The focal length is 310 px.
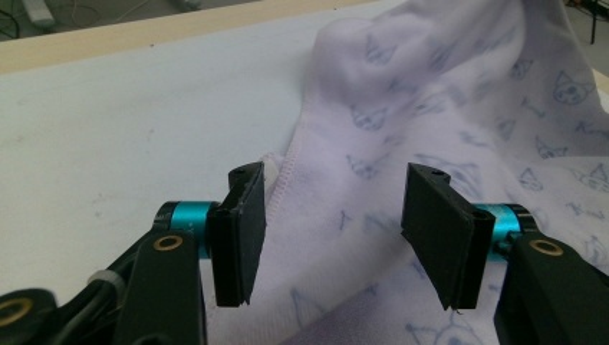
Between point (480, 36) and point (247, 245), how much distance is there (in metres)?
0.233

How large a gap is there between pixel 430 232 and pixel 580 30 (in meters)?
2.973

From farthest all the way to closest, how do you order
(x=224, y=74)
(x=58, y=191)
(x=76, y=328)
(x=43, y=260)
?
(x=224, y=74)
(x=58, y=191)
(x=43, y=260)
(x=76, y=328)

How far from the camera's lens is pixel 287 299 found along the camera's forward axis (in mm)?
139

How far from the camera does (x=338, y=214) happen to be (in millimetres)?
179

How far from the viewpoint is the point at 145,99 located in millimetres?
217

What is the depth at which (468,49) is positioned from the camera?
0.228 m

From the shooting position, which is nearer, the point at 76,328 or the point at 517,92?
the point at 76,328

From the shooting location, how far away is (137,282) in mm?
57

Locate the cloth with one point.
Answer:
[447,94]

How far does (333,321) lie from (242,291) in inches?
2.69

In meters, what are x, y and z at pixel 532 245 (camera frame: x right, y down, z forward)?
(0.050, 0.016, 0.068)

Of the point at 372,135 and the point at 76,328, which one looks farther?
the point at 372,135

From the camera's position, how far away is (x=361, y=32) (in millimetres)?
239

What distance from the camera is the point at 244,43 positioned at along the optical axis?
0.279 metres

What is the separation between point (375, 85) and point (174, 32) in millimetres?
196

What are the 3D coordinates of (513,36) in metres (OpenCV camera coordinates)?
(0.148, -0.097, 0.220)

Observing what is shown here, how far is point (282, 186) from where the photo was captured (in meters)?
0.187
